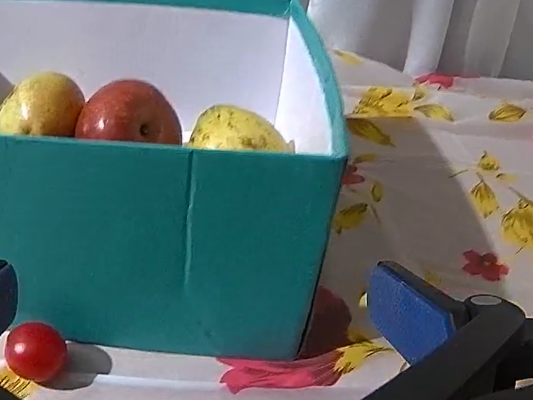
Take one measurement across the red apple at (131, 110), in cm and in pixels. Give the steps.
Real size ≈ 5.6 cm
Opposite edges: (83, 107), (176, 113)
Size in the image = √((176 − 83)² + (113 − 107)²) = 93 px
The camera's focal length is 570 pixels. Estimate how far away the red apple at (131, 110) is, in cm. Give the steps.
Depth = focal length × real size ÷ size in the image = 570 × 5.6 ÷ 93 = 34.3 cm
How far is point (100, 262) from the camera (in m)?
0.22
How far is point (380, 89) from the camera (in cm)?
48.3
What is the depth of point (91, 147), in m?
0.19
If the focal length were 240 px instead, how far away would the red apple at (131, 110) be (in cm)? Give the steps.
Depth = focal length × real size ÷ size in the image = 240 × 5.6 ÷ 93 = 14.5 cm
